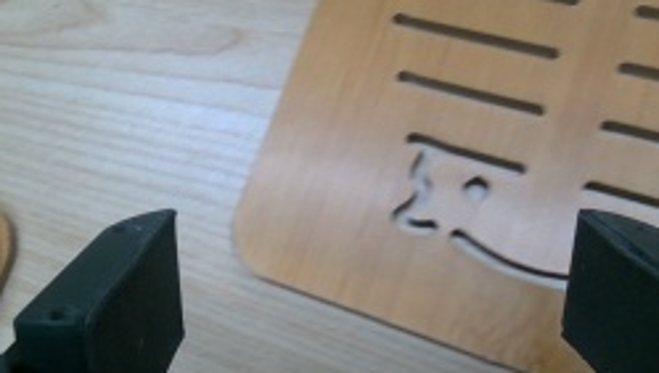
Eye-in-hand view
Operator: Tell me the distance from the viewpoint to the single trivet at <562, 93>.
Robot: The camera sees the single trivet at <562, 93> at a depth of 13.9 centimetres.
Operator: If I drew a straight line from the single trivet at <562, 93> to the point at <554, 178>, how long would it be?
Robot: The 3D distance between the single trivet at <562, 93> and the point at <554, 178> comes to 2.1 centimetres.
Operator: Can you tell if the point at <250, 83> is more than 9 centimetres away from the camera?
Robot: Yes.
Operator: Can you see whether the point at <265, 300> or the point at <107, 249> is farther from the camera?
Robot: Of the point at <265, 300> and the point at <107, 249>, the more distant from the viewpoint is the point at <265, 300>.
